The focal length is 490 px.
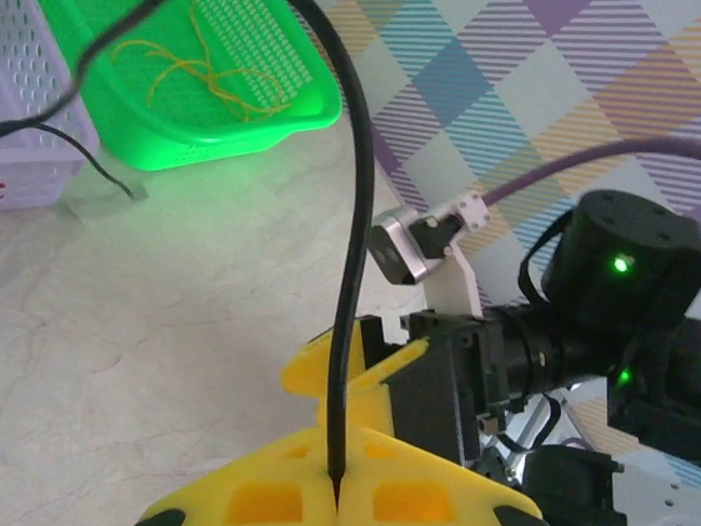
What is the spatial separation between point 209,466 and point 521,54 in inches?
23.35

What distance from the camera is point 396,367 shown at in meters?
0.221

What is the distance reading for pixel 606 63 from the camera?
582 mm

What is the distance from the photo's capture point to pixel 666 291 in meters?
0.255

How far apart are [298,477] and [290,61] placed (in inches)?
20.93

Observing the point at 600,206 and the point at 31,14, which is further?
the point at 31,14

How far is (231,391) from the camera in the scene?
1.275 feet

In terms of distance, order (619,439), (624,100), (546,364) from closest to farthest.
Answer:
(546,364), (624,100), (619,439)

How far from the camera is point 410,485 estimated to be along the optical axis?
7.1cm

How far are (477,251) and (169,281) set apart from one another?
479 mm

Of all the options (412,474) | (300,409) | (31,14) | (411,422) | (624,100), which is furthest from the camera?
(624,100)

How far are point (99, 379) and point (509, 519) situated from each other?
0.333 m

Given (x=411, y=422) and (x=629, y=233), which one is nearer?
(x=411, y=422)

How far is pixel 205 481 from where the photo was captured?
7.0cm

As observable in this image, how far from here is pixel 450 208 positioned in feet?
0.888

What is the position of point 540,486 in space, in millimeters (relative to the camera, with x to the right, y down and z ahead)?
(154, 182, 400)

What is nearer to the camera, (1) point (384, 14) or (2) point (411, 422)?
(2) point (411, 422)

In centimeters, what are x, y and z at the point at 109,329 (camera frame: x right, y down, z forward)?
(-17.6, 4.8, 34.9)

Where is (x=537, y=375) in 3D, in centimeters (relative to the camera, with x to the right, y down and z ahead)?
(10.5, 6.3, 27.8)

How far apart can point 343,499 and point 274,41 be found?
1.824 ft

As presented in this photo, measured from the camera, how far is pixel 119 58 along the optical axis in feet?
1.546

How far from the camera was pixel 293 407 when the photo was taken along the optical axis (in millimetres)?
418

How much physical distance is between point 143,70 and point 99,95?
14.9cm
